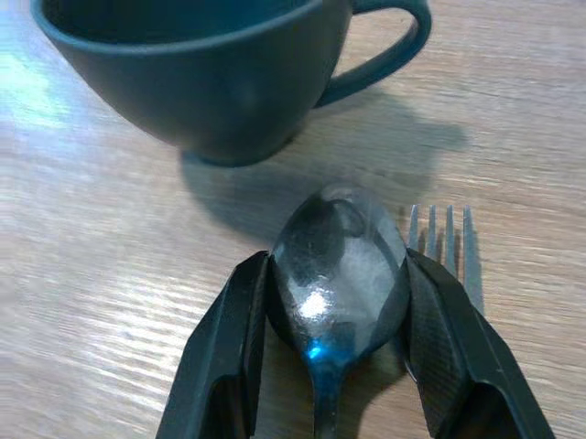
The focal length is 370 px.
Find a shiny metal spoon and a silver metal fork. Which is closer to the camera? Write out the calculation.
Shiny metal spoon: pixel (338, 275), depth ≈ 9.0 cm
Silver metal fork: pixel (450, 245), depth ≈ 11.6 cm
Comparison: 9.0 < 11.6
Answer: shiny metal spoon
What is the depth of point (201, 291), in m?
0.12
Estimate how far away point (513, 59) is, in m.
0.16
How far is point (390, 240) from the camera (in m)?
0.10
